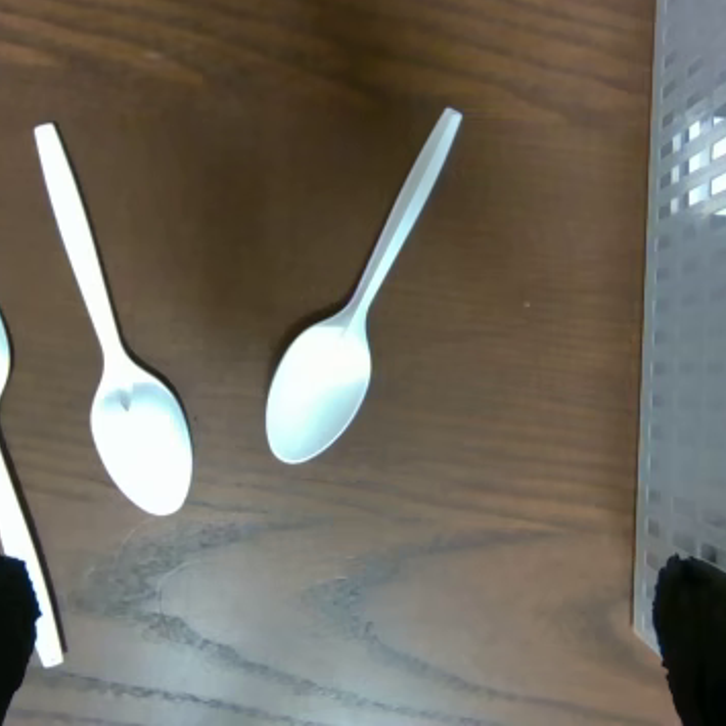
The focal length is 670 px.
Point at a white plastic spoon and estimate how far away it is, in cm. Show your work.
Position in the image: (140, 426)
Edge pixels: (39, 128), (167, 512)
Apparent span = √((167 − 39)² + (512 − 128)²) = 405 px
Real span ≈ 17.0 cm
Depth = focal length × real span ÷ apparent span = 670 × 17.0 ÷ 405 = 28.1 cm
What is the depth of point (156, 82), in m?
0.28
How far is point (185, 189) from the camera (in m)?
0.28
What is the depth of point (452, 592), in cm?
28.8
